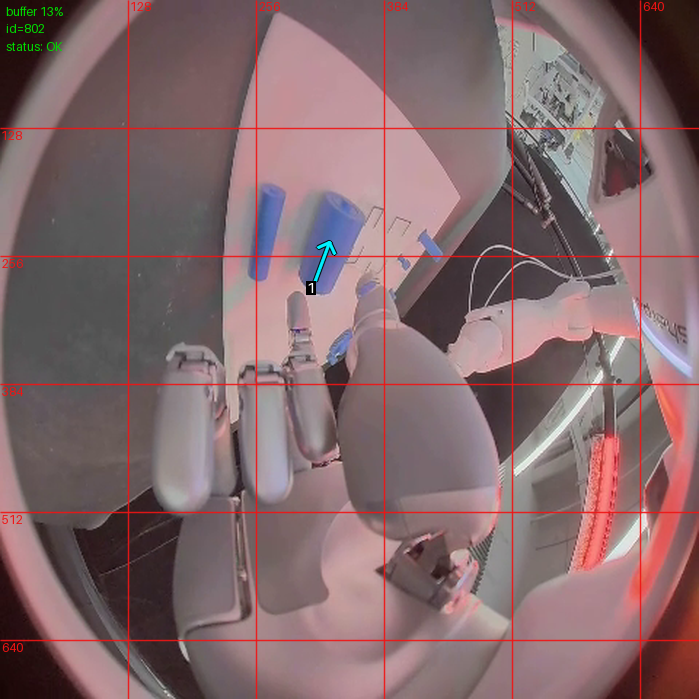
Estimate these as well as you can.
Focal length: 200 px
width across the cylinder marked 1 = 3.4 cm
